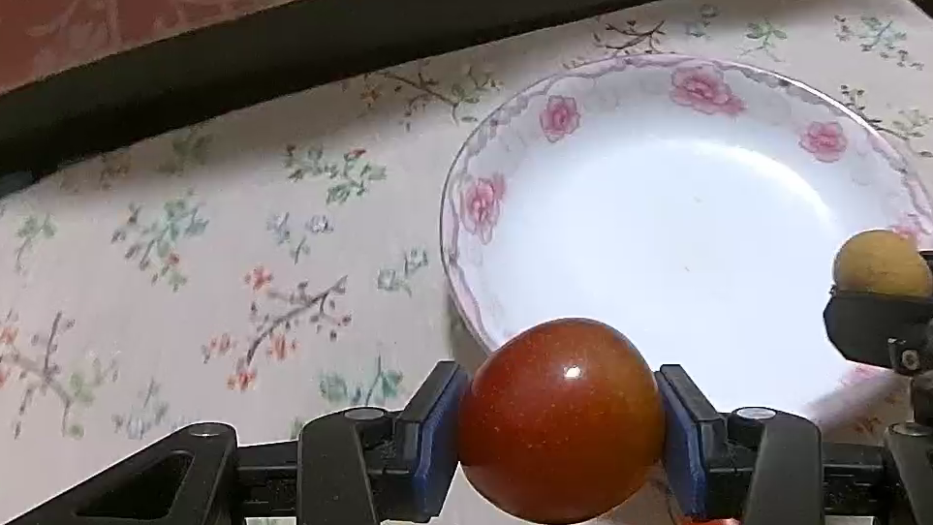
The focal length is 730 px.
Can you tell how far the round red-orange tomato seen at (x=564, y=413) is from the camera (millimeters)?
123 millimeters

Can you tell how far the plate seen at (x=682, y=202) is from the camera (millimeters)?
290 millimeters

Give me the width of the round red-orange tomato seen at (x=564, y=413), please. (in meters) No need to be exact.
0.04 meters

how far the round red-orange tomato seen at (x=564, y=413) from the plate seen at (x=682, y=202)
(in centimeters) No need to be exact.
18 centimeters

